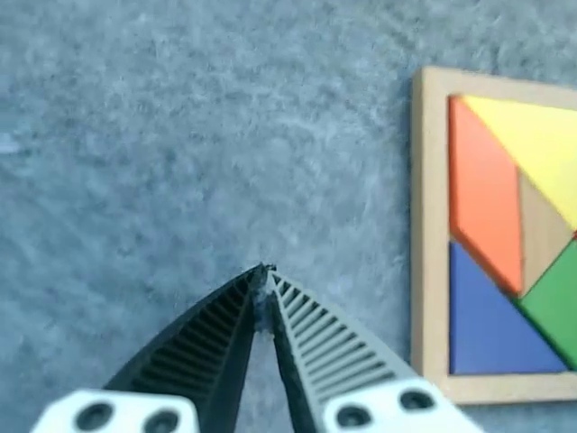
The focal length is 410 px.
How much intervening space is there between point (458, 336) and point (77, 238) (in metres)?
0.129

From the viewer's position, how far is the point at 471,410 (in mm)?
145

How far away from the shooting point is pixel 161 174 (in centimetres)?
13.4

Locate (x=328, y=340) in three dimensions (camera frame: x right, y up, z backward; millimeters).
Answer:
(10, -28, -94)

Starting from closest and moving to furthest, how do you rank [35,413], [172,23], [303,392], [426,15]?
[303,392] → [35,413] → [172,23] → [426,15]

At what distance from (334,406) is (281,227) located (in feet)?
0.239

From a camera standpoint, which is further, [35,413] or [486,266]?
[486,266]

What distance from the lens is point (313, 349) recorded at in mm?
91

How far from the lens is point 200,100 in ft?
0.459

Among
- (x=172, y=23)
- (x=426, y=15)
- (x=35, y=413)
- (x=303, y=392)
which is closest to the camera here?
(x=303, y=392)

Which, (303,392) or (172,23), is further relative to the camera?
(172,23)

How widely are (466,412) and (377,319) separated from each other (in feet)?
0.152

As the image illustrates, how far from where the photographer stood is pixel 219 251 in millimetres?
134

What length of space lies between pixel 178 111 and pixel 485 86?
0.112m

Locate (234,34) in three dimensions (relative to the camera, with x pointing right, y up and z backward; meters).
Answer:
(-0.018, 0.065, -0.145)

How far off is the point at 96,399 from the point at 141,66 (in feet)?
0.349

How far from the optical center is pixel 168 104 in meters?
0.138

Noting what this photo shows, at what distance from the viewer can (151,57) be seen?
0.454 ft

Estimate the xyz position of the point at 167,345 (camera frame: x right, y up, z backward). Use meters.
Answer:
(-0.027, -0.028, -0.092)

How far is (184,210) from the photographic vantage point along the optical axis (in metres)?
0.134

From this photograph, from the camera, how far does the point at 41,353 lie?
0.120 m

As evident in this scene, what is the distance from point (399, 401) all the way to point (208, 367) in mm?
40

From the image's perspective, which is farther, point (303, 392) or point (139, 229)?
point (139, 229)
